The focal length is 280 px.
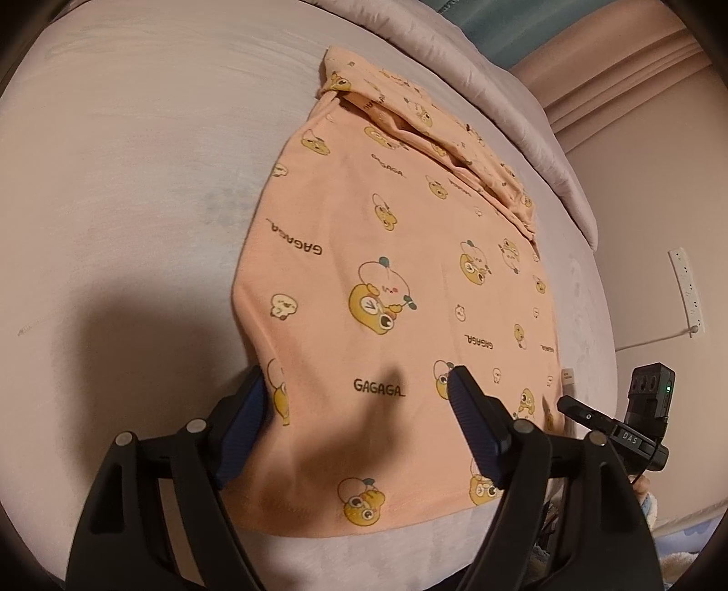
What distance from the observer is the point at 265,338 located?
0.114 meters

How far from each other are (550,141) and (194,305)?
1.165 meters

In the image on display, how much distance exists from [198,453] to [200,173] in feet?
0.435

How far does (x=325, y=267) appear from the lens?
14.2 centimetres

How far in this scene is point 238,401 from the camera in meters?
0.086

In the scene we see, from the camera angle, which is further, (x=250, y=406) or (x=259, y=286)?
(x=259, y=286)

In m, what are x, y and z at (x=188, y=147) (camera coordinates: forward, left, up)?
(0.119, 0.100, 0.088)

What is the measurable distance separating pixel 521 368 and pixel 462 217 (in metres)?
0.149

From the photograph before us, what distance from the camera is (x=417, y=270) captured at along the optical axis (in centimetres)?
18.0

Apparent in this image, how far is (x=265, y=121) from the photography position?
155 millimetres

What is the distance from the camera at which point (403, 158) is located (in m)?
0.222

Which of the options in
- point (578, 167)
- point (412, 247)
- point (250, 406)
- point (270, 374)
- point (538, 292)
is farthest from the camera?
point (578, 167)

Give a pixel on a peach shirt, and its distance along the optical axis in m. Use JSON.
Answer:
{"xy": [401, 282], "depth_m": 0.168}

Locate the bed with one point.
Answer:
(127,191)

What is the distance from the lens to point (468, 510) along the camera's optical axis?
0.475ft

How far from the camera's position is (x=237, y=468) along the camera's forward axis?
0.233ft

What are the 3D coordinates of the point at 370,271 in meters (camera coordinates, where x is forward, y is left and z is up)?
(0.158, -0.003, 0.017)

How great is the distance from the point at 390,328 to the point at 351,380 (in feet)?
0.124

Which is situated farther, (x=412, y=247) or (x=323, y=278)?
(x=412, y=247)
